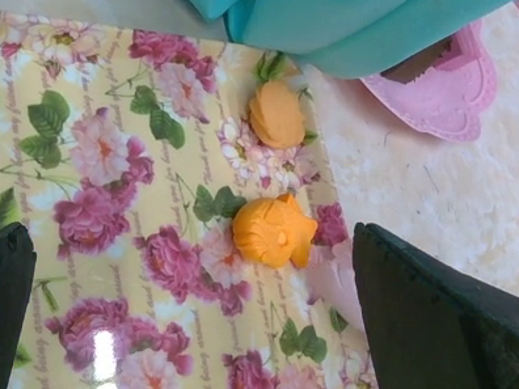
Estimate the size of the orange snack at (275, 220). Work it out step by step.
Actual size ≈ 3.8 cm
Edge pixels: (264, 264), (282, 195)
Apparent size = sqrt((282 - 264)^2 + (264 - 195)^2) = 71 px
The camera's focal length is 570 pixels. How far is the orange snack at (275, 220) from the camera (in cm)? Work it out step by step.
Depth = focal length * actual size / apparent size = 570 * 3.8 / 71 = 30.5 cm
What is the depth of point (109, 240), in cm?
25.0
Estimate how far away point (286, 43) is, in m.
0.313
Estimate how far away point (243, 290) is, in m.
0.285
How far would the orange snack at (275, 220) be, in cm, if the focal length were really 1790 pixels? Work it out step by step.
Depth = focal length * actual size / apparent size = 1790 * 3.8 / 71 = 95.8 cm
